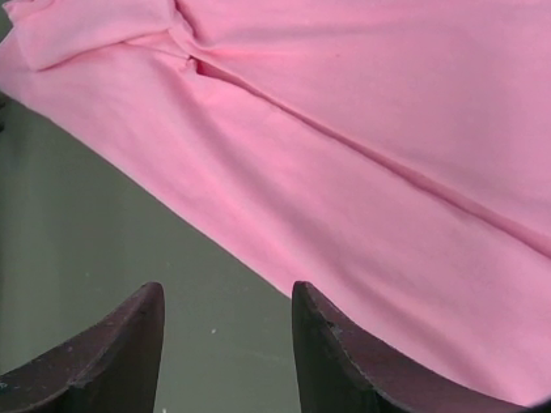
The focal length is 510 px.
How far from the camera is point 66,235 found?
1.554 ft

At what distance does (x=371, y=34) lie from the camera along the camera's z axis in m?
0.32

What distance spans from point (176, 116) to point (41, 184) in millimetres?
190

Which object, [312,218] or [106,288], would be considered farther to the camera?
[106,288]

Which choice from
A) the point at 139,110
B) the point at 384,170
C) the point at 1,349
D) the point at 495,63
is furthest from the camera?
the point at 1,349

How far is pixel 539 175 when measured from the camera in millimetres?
277

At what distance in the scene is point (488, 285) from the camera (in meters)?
0.29

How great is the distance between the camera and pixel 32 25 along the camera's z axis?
1.548 feet

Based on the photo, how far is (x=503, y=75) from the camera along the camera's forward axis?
0.941ft

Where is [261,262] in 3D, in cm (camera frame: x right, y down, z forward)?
(-1.0, 3.9, 36.0)

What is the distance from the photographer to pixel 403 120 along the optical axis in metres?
0.31

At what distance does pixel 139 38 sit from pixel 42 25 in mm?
119

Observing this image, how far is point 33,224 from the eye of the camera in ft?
1.64

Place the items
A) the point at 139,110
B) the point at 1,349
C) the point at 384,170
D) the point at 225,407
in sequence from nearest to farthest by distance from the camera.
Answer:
the point at 384,170 → the point at 225,407 → the point at 139,110 → the point at 1,349

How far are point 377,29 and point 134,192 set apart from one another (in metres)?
0.23

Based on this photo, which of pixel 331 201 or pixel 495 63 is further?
pixel 331 201

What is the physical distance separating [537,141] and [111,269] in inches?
13.28

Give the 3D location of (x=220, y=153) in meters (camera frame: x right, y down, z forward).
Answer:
(-0.041, -0.039, 0.377)

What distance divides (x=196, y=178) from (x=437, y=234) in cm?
18.0

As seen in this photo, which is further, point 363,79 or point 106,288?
point 106,288

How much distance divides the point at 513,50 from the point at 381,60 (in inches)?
2.86

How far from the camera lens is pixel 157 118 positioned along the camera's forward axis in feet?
1.34

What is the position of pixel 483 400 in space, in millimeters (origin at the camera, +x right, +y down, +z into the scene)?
(29, 27, 73)
